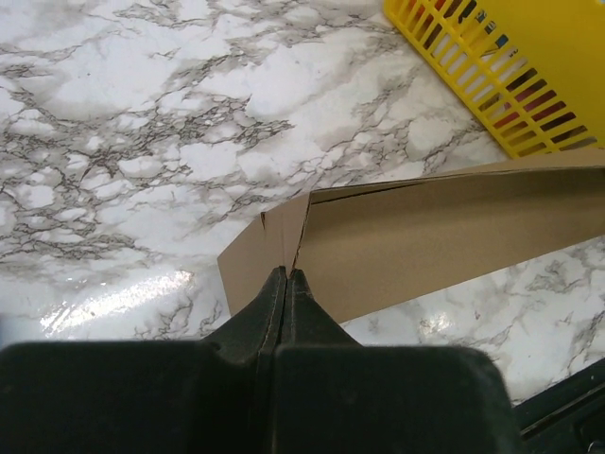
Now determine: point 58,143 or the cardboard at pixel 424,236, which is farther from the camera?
point 58,143
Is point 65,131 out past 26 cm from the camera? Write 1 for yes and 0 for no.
1
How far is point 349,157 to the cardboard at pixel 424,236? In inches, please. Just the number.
8.4
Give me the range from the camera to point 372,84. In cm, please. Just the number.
45.0
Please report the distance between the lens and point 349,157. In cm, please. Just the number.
42.3
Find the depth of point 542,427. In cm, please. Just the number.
42.0
